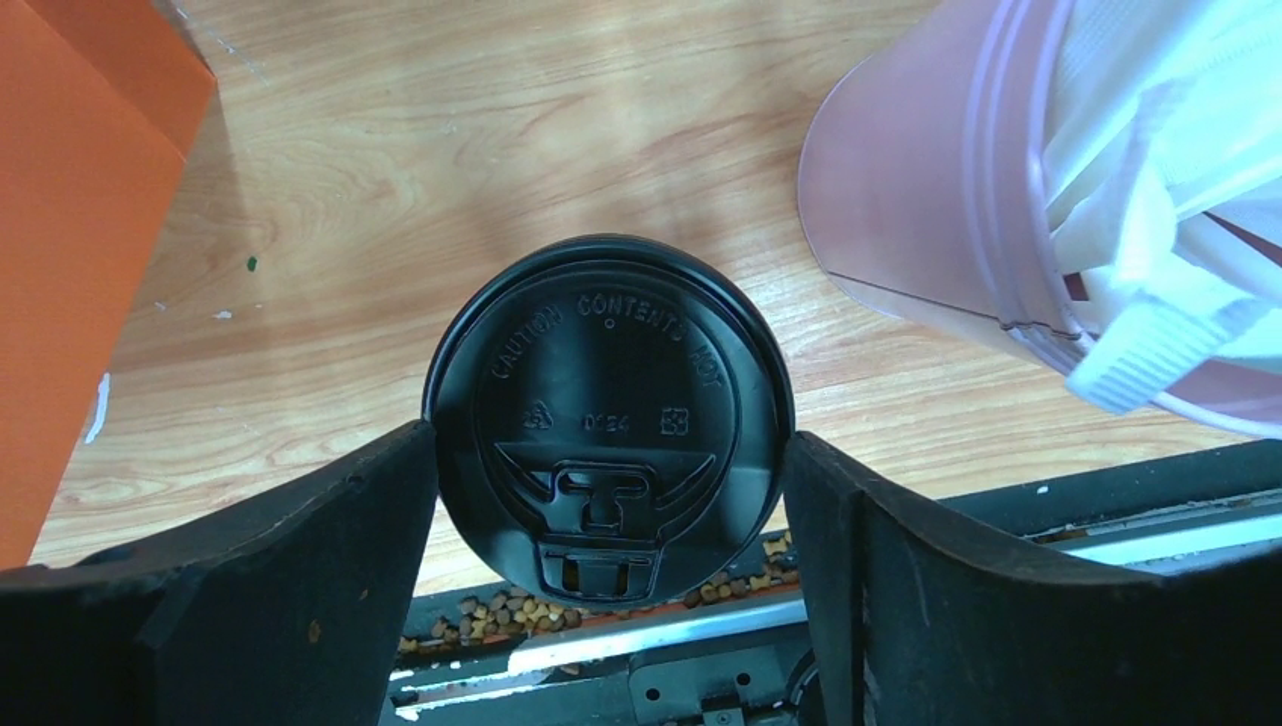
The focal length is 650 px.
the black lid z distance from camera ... 0.138 m.
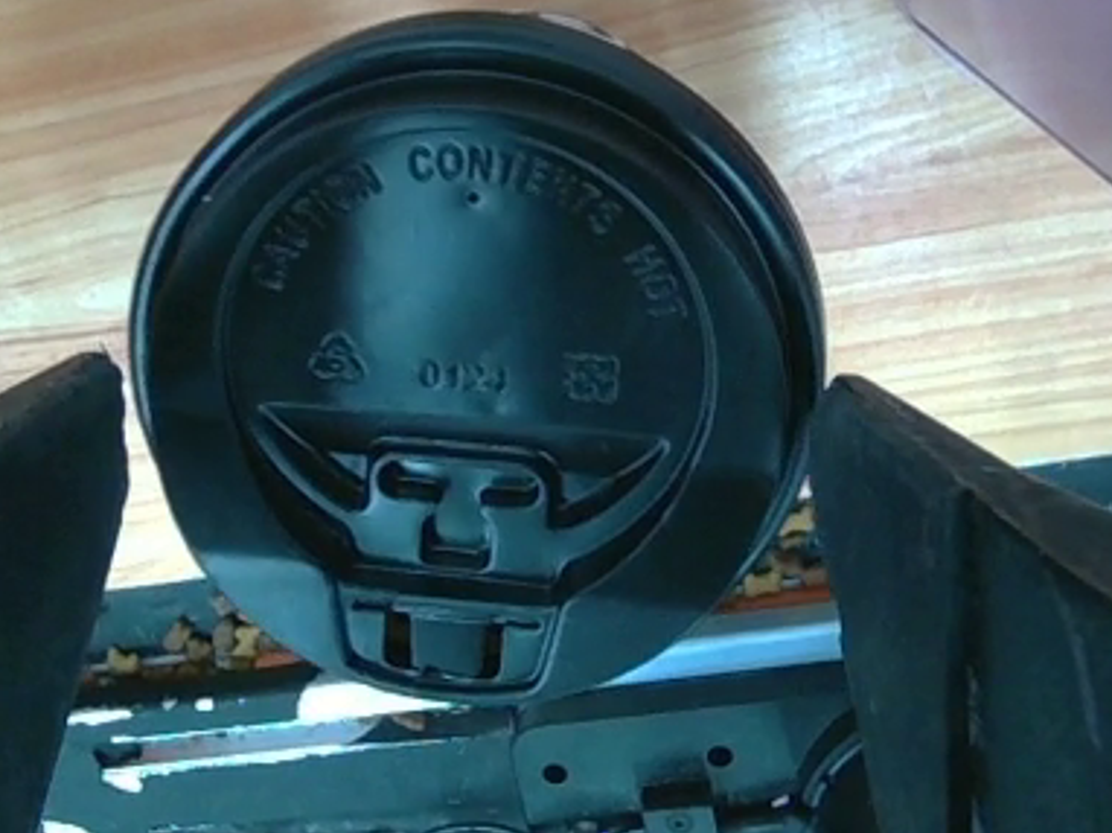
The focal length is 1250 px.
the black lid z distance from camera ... 0.141 m.
